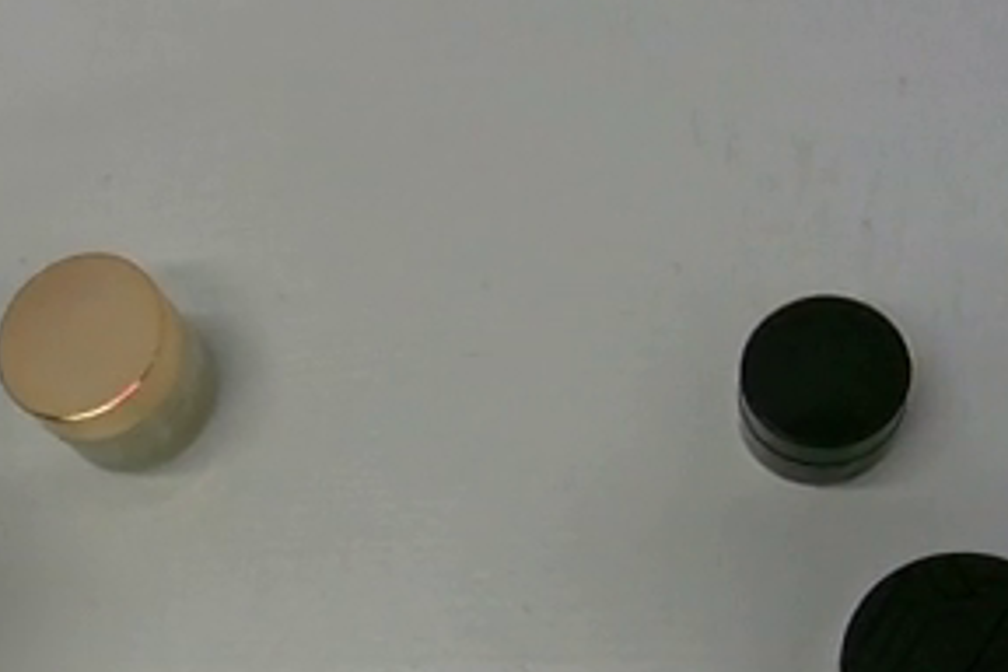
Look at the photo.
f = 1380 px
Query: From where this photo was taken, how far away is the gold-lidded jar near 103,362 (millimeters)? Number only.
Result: 409
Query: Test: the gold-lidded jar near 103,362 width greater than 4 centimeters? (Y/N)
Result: Y
